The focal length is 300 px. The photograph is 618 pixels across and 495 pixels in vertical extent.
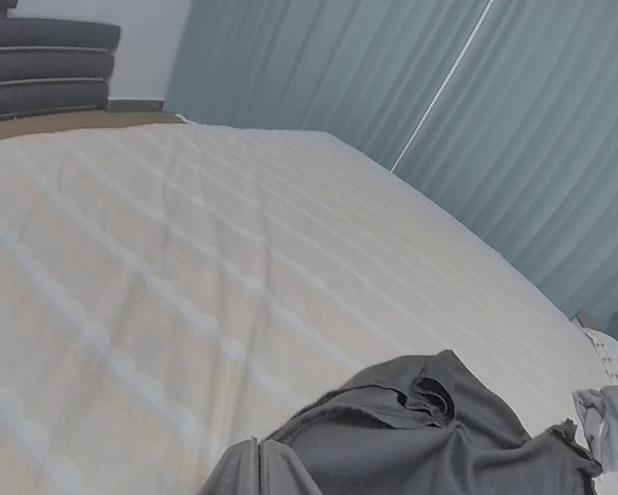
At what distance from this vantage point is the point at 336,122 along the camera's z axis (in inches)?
63.26

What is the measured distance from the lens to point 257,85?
1697 millimetres

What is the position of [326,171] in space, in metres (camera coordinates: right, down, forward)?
(0.047, -0.199, 0.795)

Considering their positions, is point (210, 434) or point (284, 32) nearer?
point (210, 434)

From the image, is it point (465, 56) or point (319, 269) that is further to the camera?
point (465, 56)

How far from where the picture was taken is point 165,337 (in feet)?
0.677

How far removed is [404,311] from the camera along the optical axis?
411mm

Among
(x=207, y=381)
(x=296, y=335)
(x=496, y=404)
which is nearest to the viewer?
(x=207, y=381)

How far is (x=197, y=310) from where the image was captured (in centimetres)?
24.3

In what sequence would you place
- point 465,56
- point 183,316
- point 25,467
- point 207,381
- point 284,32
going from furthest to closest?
point 284,32 → point 465,56 → point 183,316 → point 207,381 → point 25,467

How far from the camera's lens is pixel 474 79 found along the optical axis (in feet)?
4.215

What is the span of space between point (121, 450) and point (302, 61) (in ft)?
6.009

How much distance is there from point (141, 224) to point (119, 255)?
58 mm

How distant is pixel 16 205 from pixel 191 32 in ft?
6.921

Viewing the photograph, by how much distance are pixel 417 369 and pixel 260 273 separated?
195 mm

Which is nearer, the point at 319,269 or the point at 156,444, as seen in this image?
the point at 156,444

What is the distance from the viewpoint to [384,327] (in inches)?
14.08

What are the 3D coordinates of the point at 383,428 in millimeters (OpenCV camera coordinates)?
(62, 138, 209)

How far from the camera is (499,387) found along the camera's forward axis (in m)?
0.384

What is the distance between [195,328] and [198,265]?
77mm

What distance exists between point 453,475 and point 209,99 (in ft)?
7.065

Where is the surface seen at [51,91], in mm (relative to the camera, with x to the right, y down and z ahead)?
(-1360, -926, 1226)

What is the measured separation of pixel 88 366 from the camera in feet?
0.513
